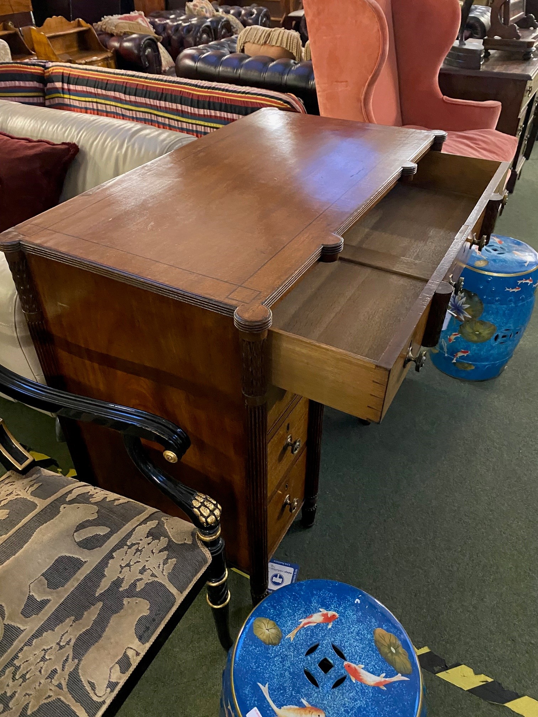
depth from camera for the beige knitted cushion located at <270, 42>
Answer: 4.77 m
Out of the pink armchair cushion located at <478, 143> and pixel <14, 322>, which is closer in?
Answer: pixel <14, 322>
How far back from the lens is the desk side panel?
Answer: 1.52 m
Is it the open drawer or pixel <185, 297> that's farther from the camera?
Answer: the open drawer
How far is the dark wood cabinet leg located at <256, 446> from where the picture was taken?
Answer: 1.47 m
